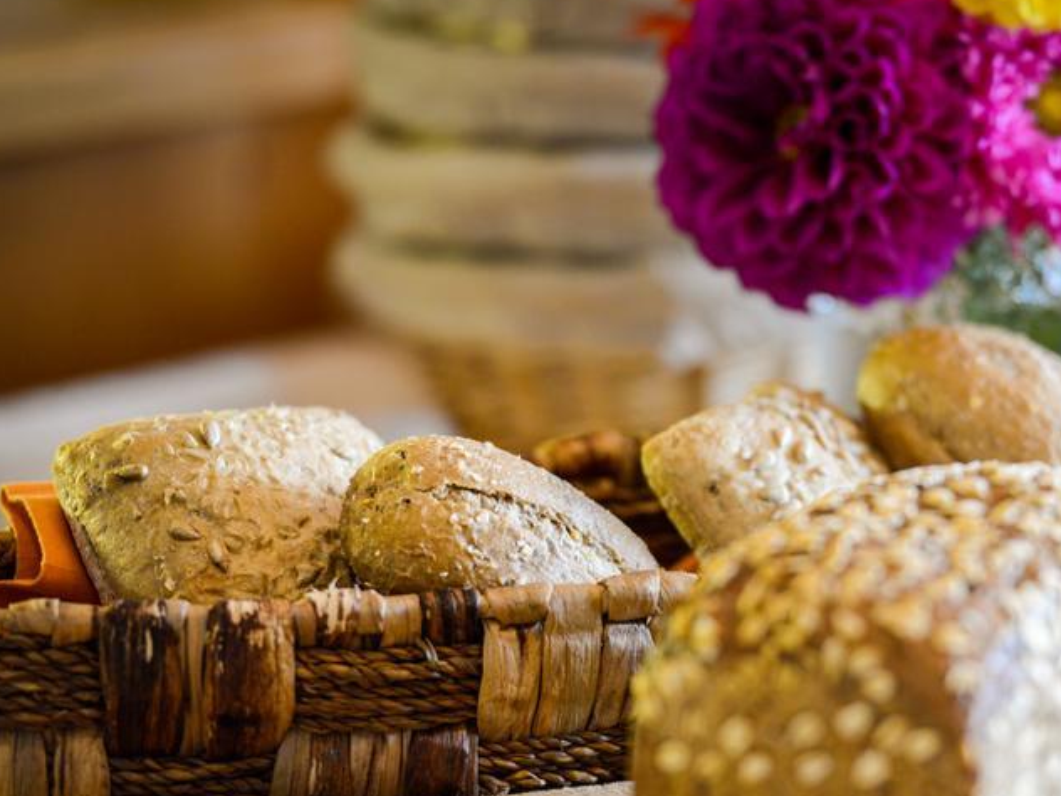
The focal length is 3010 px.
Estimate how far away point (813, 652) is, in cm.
71.6
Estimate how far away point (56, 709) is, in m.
0.798
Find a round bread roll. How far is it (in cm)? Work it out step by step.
Pixel: (212, 502)
Edge pixels: (67, 516), (381, 444)
Apparent span = √((381 - 67)² + (516 - 444)²) = 322 px
Actual span ≈ 9.1 cm
Depth = focal length × actual span / apparent span = 3010 × 9.1 / 322 = 85.1 cm
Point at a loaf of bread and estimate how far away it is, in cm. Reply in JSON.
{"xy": [937, 717], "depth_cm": 70.4}
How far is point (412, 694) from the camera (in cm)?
81.0
